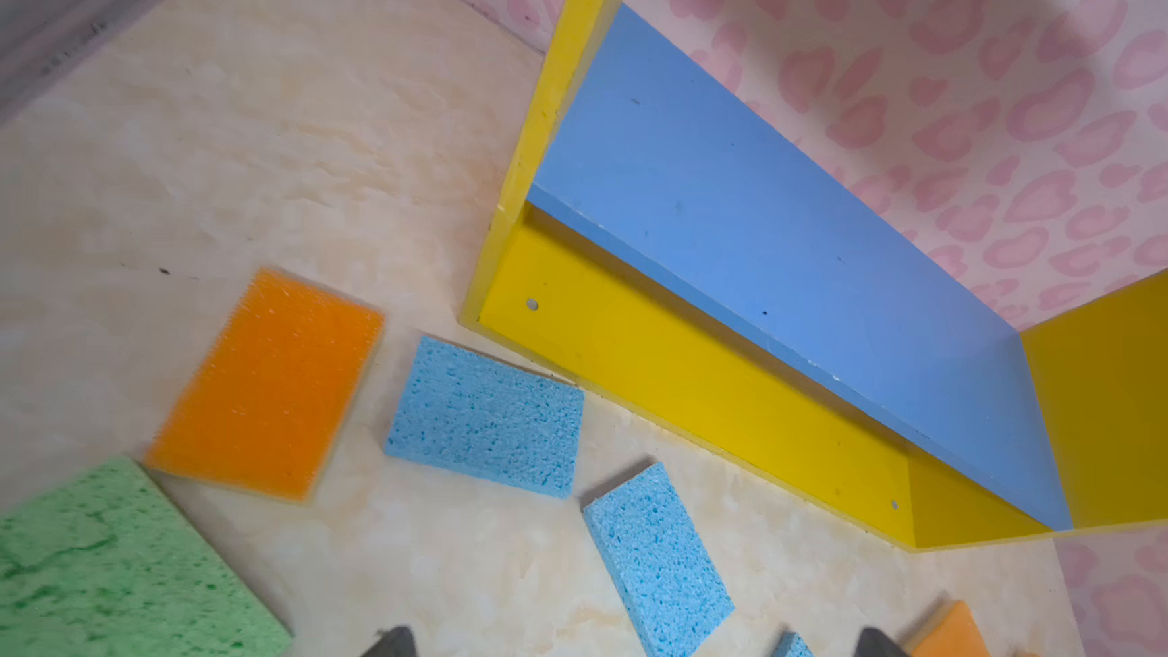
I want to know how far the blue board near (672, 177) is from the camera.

11.0 inches

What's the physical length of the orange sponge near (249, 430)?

4.5 inches

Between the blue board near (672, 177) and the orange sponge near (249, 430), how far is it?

10.6 inches

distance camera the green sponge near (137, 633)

7.5 inches

